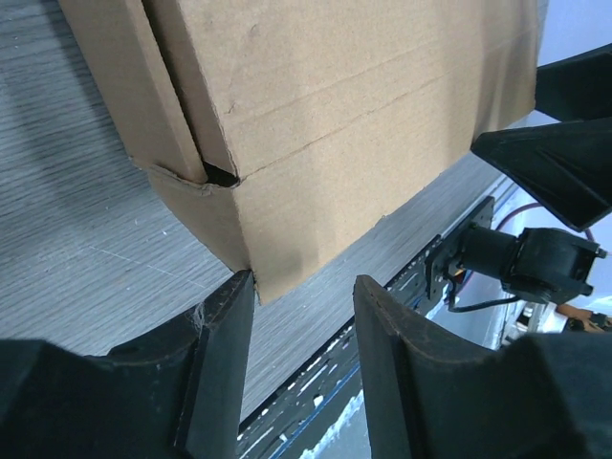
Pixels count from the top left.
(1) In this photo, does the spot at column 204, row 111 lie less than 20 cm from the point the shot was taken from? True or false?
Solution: True.
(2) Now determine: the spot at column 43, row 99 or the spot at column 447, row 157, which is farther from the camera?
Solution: The spot at column 447, row 157.
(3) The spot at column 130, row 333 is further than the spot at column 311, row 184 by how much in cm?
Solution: 5 cm.
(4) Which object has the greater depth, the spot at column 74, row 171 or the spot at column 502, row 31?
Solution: The spot at column 502, row 31.
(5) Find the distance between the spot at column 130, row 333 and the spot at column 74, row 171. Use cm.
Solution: 9 cm.
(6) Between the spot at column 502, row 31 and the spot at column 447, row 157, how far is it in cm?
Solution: 8 cm.
